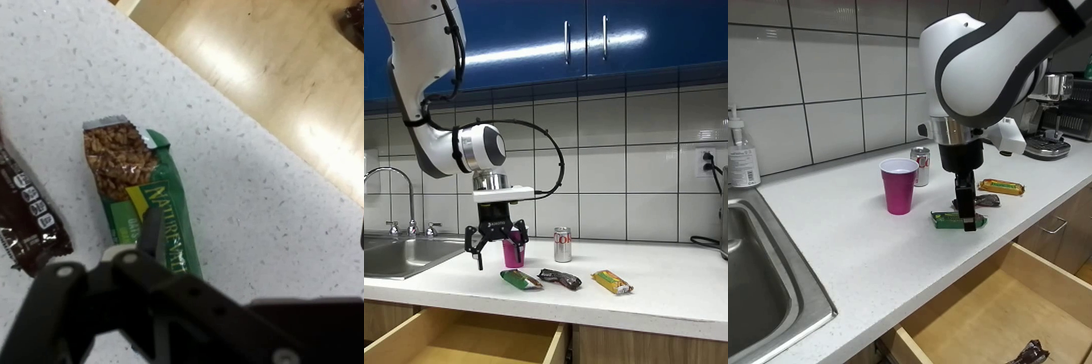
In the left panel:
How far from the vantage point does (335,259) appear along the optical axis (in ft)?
0.713

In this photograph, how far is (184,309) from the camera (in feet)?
0.277

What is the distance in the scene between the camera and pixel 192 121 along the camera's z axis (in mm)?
213

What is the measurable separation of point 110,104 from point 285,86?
205mm

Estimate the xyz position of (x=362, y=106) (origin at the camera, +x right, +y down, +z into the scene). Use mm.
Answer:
(175, -73, 352)

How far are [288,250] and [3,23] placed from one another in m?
0.211

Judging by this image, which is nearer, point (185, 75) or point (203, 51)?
point (185, 75)

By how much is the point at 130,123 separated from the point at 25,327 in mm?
131

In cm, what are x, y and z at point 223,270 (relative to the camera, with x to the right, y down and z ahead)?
(2.5, 5.4, 22.3)

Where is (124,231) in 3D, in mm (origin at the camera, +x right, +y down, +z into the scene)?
(-31, 27, 201)

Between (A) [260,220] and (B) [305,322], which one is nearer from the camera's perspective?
(B) [305,322]

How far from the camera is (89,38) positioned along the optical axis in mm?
211

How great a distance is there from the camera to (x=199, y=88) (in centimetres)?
21.1

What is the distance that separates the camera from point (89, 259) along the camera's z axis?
228mm

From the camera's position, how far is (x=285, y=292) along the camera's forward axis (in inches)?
8.74

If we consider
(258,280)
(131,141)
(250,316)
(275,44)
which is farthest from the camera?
(275,44)

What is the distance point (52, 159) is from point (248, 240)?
12.6 cm

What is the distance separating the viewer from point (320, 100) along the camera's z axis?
0.354m

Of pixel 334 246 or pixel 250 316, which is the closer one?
pixel 250 316

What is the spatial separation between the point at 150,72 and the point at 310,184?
0.372 ft

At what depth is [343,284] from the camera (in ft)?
0.718

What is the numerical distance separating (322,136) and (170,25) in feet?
0.603

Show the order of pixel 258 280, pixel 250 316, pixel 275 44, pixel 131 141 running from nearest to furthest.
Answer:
pixel 250 316 < pixel 131 141 < pixel 258 280 < pixel 275 44
